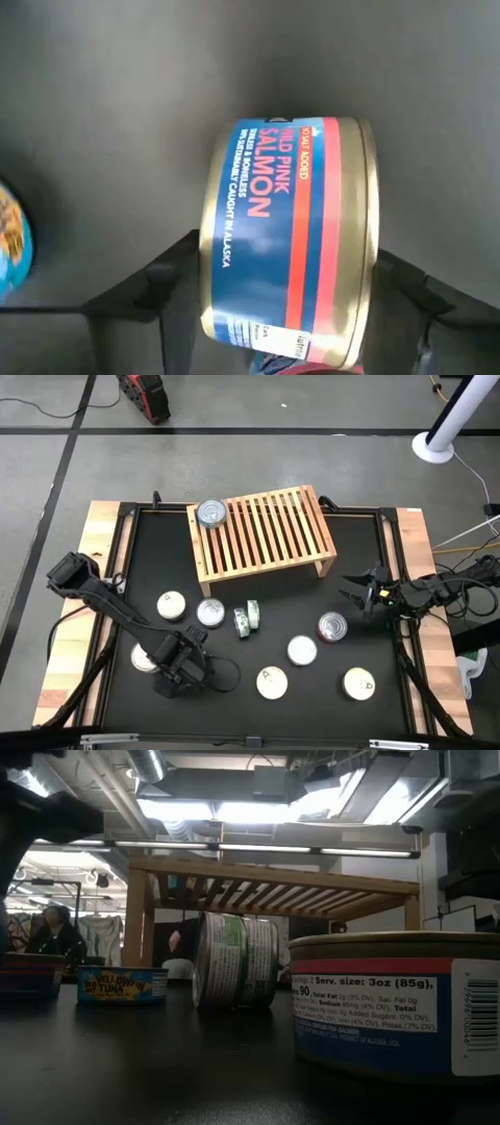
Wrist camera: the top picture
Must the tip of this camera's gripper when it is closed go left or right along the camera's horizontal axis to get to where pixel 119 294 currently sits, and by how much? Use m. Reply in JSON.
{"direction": "left", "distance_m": 0.033}

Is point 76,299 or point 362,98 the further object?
point 76,299

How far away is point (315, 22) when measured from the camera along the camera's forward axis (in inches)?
5.57

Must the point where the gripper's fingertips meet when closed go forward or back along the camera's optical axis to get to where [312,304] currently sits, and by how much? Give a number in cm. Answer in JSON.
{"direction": "back", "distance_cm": 2.8}

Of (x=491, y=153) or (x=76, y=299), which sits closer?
(x=491, y=153)

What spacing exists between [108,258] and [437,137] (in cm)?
17.1

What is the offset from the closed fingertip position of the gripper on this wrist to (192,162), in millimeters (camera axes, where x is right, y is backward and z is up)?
(-34, -49, 32)

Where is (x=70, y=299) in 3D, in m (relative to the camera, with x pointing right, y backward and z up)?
(-0.099, -0.181, -0.061)

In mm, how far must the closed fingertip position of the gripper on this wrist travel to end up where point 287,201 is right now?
31

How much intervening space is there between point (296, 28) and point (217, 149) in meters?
0.08

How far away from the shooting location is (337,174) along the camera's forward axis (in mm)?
85

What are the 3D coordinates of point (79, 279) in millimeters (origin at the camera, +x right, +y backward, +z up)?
(-92, -177, -49)

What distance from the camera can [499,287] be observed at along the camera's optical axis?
6.94 inches

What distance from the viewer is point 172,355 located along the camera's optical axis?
0.217ft

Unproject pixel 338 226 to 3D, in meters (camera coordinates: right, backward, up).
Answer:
(0.021, -0.081, -0.009)

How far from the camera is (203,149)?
0.516 feet

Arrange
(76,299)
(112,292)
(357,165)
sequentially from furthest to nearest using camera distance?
(76,299), (357,165), (112,292)

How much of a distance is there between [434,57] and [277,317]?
12.9cm

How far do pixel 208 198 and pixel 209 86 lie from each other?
77 mm

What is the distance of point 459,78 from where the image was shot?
14.8cm

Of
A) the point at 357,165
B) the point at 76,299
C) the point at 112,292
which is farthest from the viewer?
the point at 76,299

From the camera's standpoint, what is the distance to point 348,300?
81 mm

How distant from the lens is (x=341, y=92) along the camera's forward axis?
0.491ft

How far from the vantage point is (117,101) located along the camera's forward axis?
151mm

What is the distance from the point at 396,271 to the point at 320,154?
0.110 feet

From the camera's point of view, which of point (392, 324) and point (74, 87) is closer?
point (392, 324)

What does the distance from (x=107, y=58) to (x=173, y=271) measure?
0.11 m
